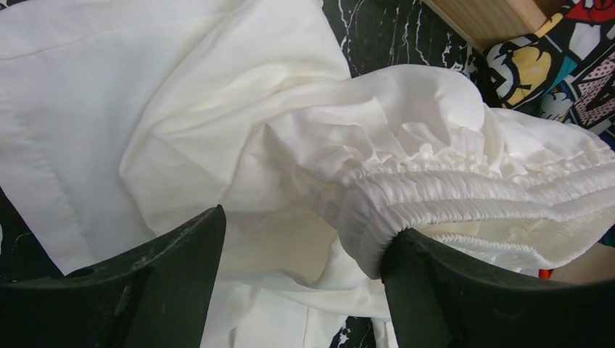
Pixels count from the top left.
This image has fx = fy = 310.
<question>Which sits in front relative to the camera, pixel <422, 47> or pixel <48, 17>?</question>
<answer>Pixel <48, 17>, I think.</answer>
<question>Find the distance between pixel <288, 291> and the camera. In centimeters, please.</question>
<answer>It's about 18.1 cm away.</answer>
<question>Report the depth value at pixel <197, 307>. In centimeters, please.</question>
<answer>The camera is 11.2 cm from pixel <197, 307>.</answer>
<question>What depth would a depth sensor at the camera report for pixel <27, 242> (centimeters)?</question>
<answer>It's 15.3 cm away.</answer>
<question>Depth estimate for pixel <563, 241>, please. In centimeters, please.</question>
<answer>18.8 cm.</answer>
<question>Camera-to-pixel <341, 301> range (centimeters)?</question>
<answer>19.4 cm.</answer>
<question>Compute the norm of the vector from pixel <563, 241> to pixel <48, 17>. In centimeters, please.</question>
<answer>About 29.4 cm apart.</answer>
